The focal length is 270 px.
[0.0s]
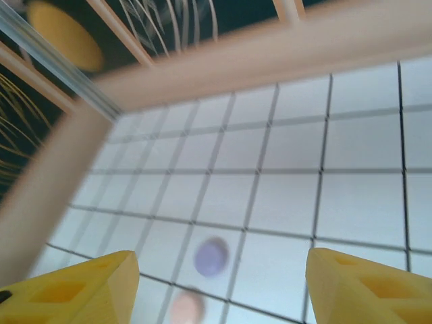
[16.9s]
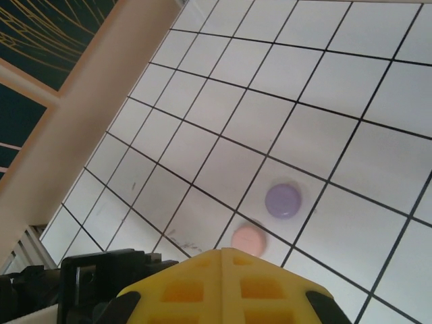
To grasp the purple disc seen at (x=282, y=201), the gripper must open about 2 inches.
